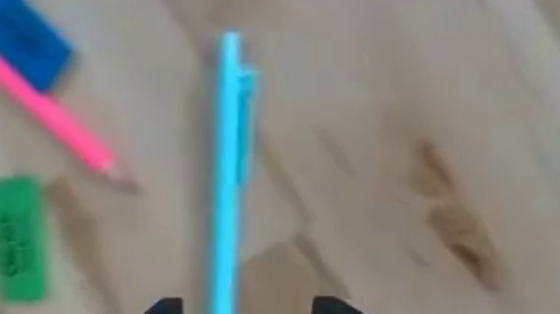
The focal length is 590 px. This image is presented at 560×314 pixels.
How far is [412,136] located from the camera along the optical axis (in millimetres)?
195

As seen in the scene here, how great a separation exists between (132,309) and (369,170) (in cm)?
10.1

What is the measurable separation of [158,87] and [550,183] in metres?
0.131

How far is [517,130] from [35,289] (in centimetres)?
18.0

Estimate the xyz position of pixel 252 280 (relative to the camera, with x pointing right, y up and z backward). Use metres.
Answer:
(-0.010, -0.044, -0.205)

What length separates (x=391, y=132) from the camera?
197mm

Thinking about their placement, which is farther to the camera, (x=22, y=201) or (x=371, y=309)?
(x=22, y=201)

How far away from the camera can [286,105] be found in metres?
0.202

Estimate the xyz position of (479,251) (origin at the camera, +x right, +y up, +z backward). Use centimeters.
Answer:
(6.2, -3.0, -19.2)

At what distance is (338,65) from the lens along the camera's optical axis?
199 mm

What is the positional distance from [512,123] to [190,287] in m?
0.118

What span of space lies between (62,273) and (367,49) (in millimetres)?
139

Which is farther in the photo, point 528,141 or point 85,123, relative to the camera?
point 85,123

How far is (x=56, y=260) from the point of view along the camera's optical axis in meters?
0.218

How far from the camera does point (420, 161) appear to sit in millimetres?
195

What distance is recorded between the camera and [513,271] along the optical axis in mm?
190

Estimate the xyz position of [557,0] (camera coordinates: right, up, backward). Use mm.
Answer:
(80, 45, -188)

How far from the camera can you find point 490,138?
0.628 ft

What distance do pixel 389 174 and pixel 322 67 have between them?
41 mm

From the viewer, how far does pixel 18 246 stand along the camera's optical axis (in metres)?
0.219

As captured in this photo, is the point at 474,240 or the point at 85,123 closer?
the point at 474,240
